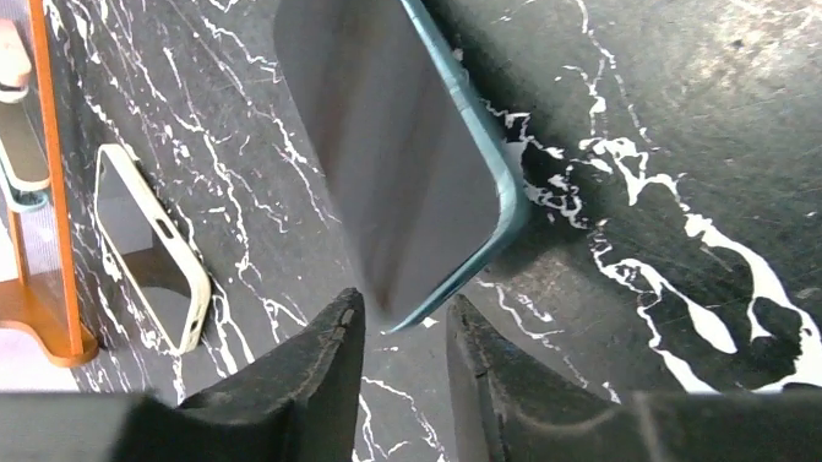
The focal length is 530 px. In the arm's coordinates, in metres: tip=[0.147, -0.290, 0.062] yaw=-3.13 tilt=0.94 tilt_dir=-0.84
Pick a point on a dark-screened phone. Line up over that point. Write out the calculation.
Dark-screened phone: at (392, 126)
Going straight down, the gripper lands at: (424, 296)
Gap right in the image ≈ -0.018 m
Gap up in the image ≈ 0.048 m
Image right, in the arm's axes = (cos(yaw), sin(yaw)) = (cos(-3.13), sin(-3.13)) = (-1.000, -0.012)
Image up, in the arm's axes = (-sin(yaw), cos(yaw)) = (0.012, -1.000)
Move = gap right * image right + gap up * image up = -0.018 * (-1.000, -0.012) + 0.048 * (0.012, -1.000) = (0.019, -0.048) m
Target = tip + move = (0.147, -0.290) + (0.019, -0.048) = (0.166, -0.338) m
Length of the move = sqrt(0.019^2 + (-0.048)^2) = 0.052 m
Lined up before moving (within 0.02 m)? 0.052 >= 0.02, so no
